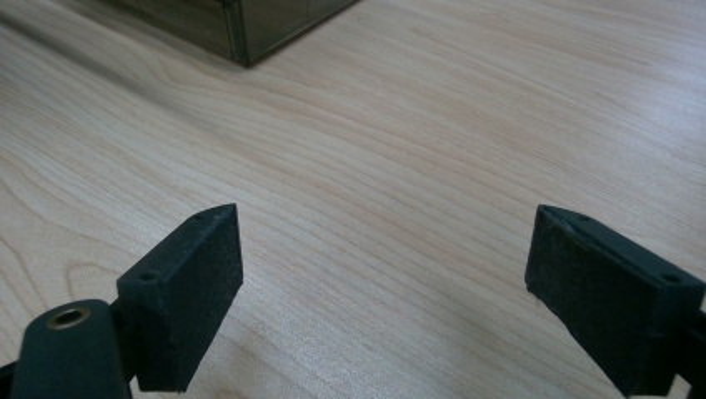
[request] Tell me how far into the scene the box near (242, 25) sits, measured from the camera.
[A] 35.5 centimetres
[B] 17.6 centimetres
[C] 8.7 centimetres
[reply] B
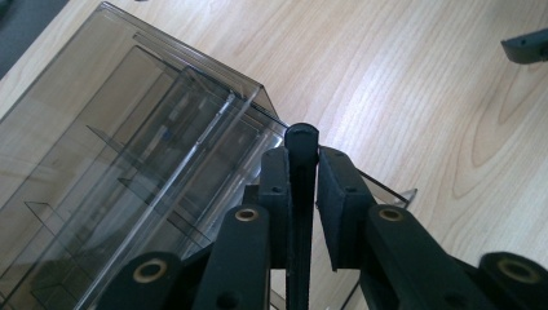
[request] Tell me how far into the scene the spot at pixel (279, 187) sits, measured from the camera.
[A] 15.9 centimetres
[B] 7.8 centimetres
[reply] B
